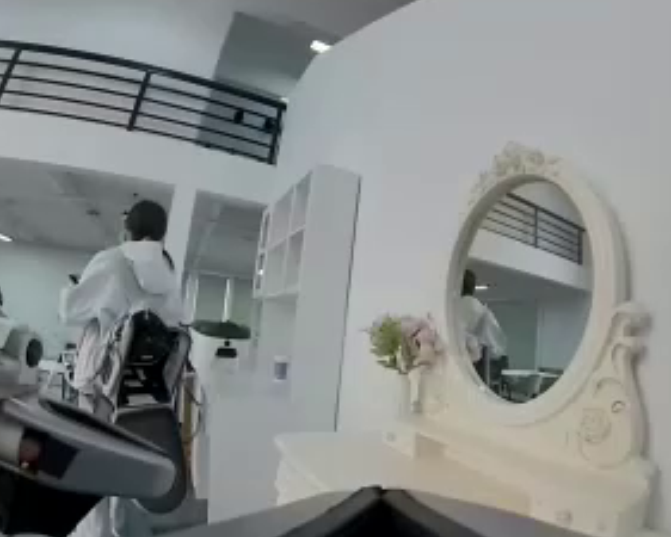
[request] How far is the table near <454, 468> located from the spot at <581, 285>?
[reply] 52.7 cm
